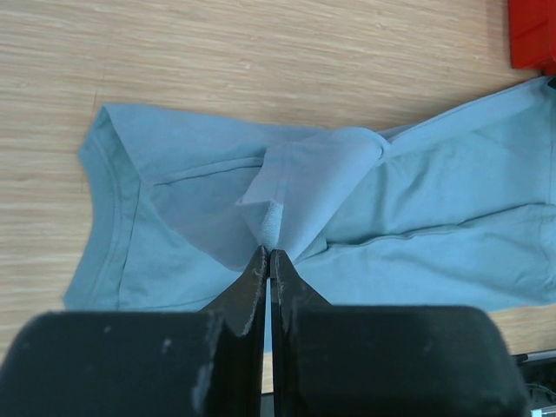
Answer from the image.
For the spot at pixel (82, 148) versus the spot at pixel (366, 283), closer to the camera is the spot at pixel (82, 148).
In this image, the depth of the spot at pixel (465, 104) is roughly 18 inches.
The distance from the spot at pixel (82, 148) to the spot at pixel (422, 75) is 17 inches.
